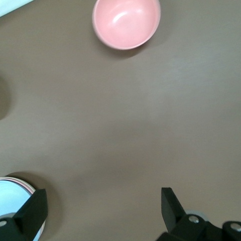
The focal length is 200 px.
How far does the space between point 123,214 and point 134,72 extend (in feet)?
1.139

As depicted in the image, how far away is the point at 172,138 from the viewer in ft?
1.479

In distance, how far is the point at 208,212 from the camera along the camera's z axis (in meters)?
0.452

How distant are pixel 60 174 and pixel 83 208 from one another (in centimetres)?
10.5

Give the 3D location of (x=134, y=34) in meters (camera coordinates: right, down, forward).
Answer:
(0.031, -0.191, 0.431)

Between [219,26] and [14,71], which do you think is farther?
[14,71]

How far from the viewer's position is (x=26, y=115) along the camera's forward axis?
49.6 cm

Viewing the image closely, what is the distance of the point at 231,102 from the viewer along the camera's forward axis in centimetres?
42.7

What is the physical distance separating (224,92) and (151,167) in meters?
0.236

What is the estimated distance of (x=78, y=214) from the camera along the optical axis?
496 millimetres

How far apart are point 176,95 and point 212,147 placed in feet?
0.472

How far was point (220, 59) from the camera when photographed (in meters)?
0.425

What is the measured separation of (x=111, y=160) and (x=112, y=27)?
0.307 meters

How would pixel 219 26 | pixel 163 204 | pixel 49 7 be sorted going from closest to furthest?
pixel 163 204
pixel 219 26
pixel 49 7

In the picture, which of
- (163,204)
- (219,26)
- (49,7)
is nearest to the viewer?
(163,204)

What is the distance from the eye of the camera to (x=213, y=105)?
433 millimetres

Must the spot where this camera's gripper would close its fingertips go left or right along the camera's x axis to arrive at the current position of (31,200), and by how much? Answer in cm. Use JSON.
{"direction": "left", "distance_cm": 4.6}

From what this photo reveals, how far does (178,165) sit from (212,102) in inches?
6.38

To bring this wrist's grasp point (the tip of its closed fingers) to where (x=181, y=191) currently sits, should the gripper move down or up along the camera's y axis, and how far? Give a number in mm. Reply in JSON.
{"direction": "down", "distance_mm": 106}

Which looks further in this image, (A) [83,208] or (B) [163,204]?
(A) [83,208]

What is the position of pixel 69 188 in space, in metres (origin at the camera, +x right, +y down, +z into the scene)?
(-0.130, 0.176, 0.494)

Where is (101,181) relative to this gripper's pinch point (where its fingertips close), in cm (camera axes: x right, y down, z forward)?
(-3.5, 9.2, 31.9)

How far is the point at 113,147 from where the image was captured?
1.548ft

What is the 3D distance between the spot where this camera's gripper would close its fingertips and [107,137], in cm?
31.0

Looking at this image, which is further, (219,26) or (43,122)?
(43,122)

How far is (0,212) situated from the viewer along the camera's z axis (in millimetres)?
496

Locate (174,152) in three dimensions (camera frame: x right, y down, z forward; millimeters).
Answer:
(125, 75, 453)
